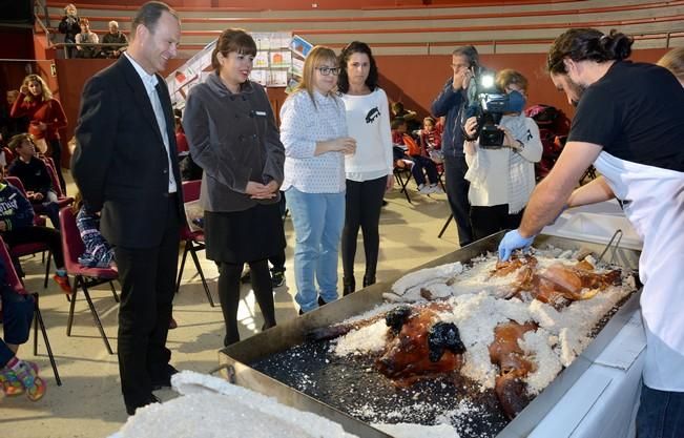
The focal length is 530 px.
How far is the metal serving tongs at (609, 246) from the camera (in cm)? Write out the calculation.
Opposite edges: (621, 230), (599, 261)
Actual span: about 18.9 cm
Span in the image = sqrt((621 - 599)^2 + (261 - 230)^2) = 38 px
Distance = focal length * actual span / span in the image = 530 * 18.9 / 38 = 263.6 cm
